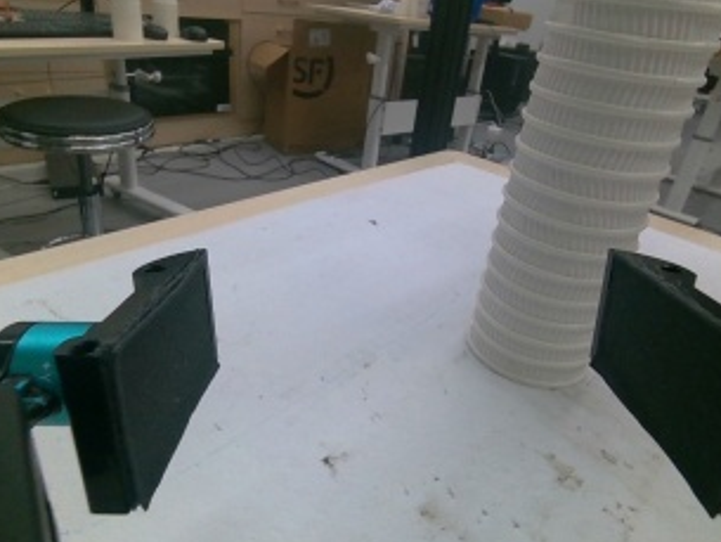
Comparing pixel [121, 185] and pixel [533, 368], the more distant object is pixel [121, 185].
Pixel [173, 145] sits 2.60 m from the camera.
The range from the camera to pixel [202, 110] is 2.66 m.
